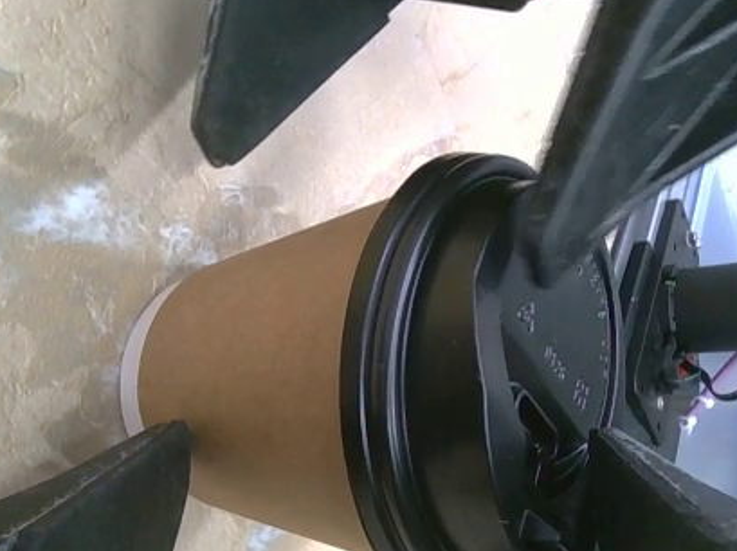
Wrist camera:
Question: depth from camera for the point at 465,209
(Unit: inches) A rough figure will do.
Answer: 5in

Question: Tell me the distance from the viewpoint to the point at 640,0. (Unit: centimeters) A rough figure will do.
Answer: 10cm

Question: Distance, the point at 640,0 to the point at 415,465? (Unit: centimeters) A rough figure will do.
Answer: 8cm

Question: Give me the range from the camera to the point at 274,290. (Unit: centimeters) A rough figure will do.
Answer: 14cm

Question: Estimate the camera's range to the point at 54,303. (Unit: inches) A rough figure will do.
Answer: 7in

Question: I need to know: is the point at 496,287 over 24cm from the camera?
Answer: nope

